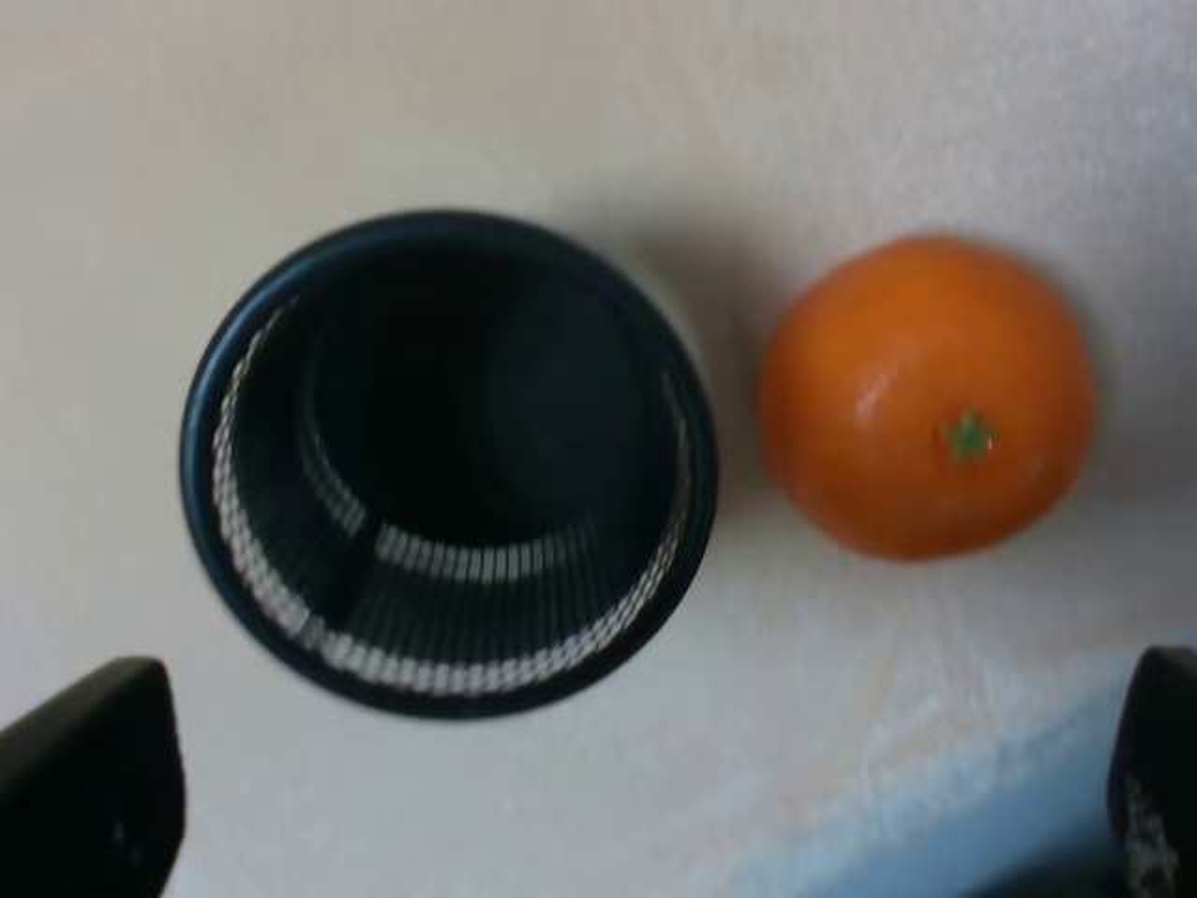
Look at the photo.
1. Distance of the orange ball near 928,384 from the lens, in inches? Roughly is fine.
9
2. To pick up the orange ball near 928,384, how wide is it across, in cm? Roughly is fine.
7
